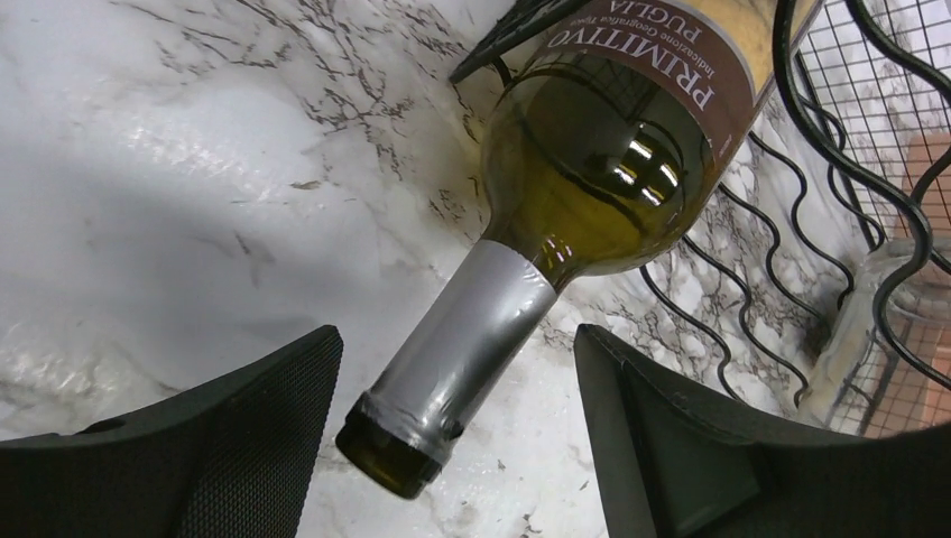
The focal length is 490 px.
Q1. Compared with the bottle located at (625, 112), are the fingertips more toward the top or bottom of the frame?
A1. bottom

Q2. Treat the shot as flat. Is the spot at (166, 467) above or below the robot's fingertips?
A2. below

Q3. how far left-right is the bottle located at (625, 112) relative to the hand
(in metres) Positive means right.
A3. +0.045

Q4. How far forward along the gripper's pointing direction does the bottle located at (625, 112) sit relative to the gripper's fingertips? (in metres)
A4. 0.031

